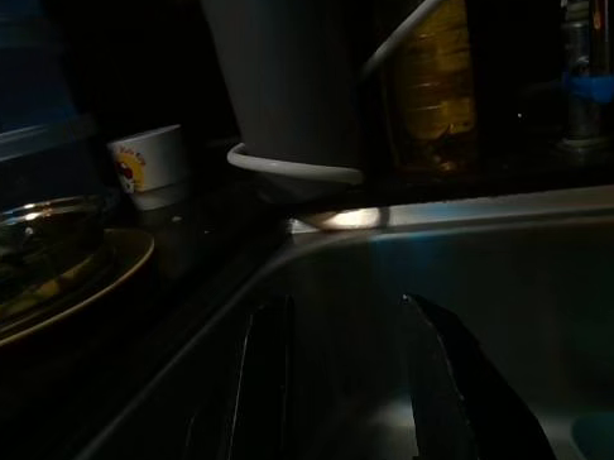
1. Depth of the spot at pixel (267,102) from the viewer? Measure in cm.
I'd estimate 42.8 cm.
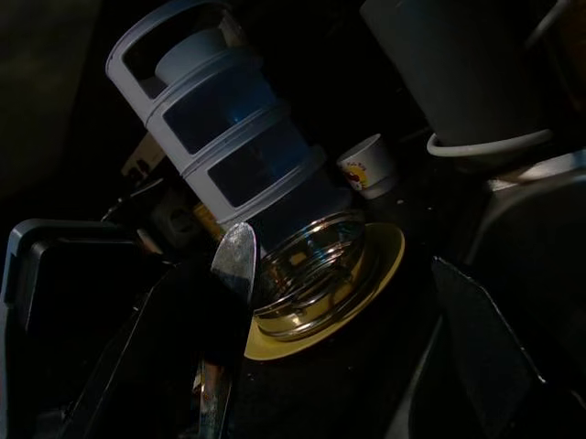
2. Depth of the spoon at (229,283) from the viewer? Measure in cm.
I'd estimate 10.6 cm.
